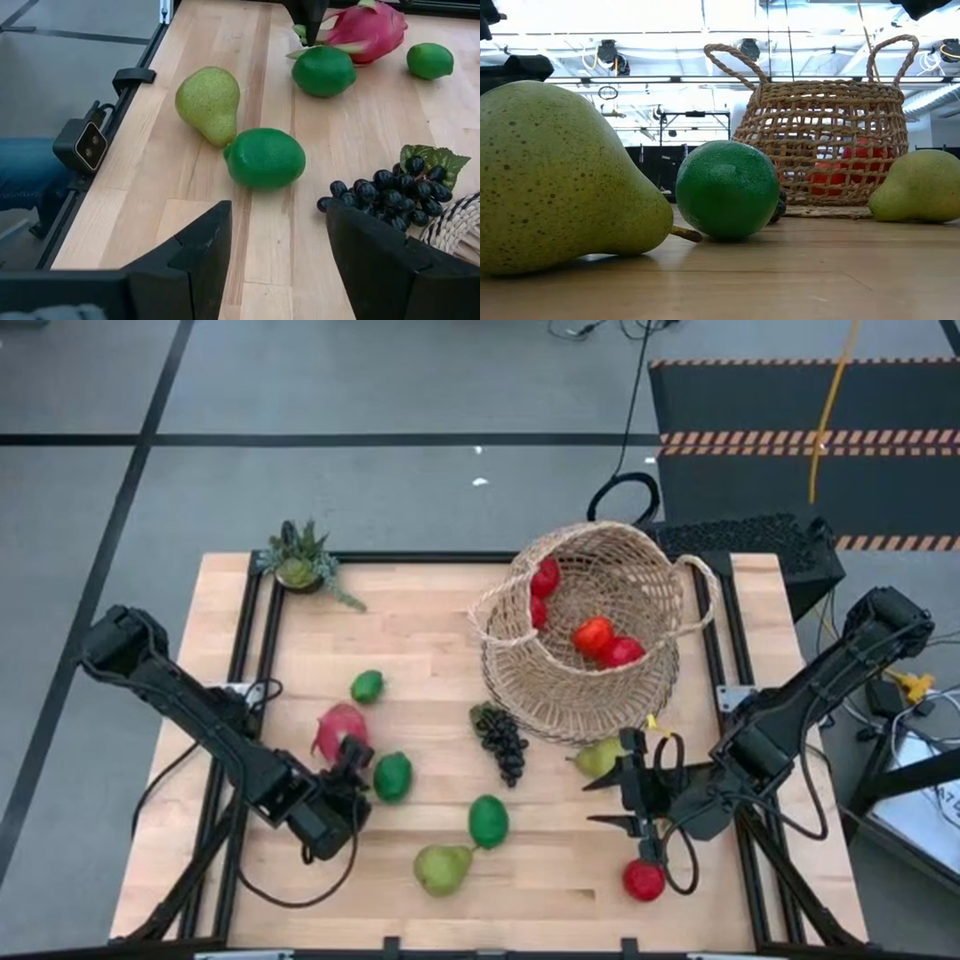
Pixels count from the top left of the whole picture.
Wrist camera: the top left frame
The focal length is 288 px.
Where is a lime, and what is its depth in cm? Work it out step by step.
Location: (323, 72)
Edge pixels: (297, 83), (350, 59)
Span in pixels = √((350 − 297)² + (83 − 59)²) = 58 px
Physical span ≈ 7.7 cm
Distance from the camera = focal length × physical span / span in pixels = 288 × 7.7 / 58 = 38.2 cm
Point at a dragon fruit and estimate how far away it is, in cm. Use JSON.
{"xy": [370, 32], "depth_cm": 40.6}
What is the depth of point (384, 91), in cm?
43.2
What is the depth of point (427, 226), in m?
0.30
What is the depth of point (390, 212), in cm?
28.0
